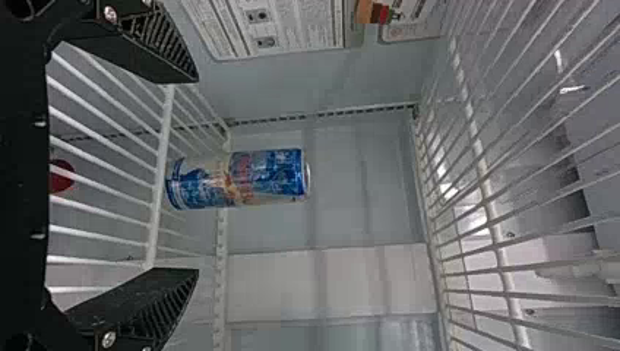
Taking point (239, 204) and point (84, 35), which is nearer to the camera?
point (84, 35)

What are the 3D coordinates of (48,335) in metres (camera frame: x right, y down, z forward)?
(-0.069, 0.042, 0.081)

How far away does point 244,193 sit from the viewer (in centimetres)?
29.2

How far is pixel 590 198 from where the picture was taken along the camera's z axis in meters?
0.39

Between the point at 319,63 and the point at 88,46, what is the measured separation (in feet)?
0.87

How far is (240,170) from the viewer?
29.0 cm

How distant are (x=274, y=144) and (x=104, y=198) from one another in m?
0.28

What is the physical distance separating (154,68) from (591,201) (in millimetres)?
484

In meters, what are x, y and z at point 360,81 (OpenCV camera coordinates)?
(0.057, -0.116, 0.395)

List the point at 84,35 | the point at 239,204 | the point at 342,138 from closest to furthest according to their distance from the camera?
the point at 84,35
the point at 239,204
the point at 342,138

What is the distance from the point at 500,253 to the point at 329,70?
259 mm

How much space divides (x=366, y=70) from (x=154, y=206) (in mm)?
271

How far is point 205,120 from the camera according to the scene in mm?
422

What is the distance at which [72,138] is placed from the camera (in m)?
0.49

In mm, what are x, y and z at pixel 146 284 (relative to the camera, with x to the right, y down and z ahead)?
(-79, 52, 148)

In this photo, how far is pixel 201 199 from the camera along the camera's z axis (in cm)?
29.6

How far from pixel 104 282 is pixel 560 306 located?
58.1 centimetres

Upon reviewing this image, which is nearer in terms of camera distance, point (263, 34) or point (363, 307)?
point (263, 34)

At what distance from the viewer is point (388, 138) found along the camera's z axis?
0.48 metres

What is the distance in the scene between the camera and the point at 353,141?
1.575 feet

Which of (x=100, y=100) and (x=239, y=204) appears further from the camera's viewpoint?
(x=100, y=100)

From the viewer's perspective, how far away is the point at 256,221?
45.6 centimetres

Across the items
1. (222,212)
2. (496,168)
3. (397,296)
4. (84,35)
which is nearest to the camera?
(84,35)
